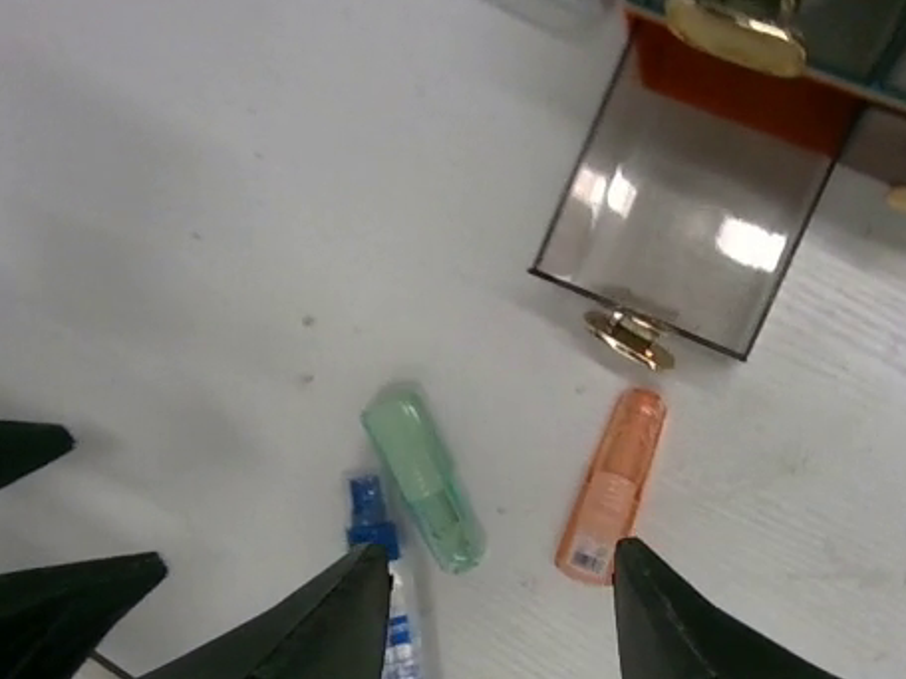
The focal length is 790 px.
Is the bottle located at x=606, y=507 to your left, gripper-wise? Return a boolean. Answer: false
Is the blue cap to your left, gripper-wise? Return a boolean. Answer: true
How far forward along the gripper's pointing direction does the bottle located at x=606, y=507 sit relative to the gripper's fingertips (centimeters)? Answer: 11.1 centimeters
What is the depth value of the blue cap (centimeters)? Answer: 34.1 centimeters
